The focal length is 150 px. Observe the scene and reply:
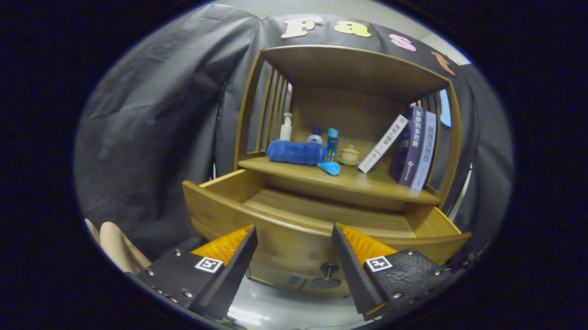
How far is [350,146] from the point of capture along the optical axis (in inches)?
20.69

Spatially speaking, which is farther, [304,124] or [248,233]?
[304,124]

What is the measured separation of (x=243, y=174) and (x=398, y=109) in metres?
0.669

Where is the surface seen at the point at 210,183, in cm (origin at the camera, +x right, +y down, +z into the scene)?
(-17.4, 2.7, 26.5)

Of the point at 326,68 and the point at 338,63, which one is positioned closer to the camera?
the point at 338,63

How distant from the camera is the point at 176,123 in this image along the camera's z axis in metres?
0.439

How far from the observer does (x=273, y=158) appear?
0.407 m

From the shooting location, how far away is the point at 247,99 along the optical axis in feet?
1.063

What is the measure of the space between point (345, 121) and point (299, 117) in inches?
7.91

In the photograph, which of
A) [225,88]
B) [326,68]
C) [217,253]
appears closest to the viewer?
[217,253]

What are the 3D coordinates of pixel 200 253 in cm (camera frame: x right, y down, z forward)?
(-6.9, 6.7, 7.4)

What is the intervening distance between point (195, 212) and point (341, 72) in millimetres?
588

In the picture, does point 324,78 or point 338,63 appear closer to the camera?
point 338,63

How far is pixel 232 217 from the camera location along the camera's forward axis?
181 millimetres

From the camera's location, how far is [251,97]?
1.107 ft

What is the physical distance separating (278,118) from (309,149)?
0.761 ft

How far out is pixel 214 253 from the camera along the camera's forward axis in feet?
0.263

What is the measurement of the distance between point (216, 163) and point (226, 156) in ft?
0.253

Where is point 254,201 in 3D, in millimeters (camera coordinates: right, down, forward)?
(-123, 97, 404)

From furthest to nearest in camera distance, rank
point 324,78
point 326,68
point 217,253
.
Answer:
point 324,78 → point 326,68 → point 217,253

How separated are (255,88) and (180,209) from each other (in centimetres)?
69.0

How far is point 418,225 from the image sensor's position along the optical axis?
0.924ft

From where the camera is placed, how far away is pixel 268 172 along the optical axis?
13.34 inches
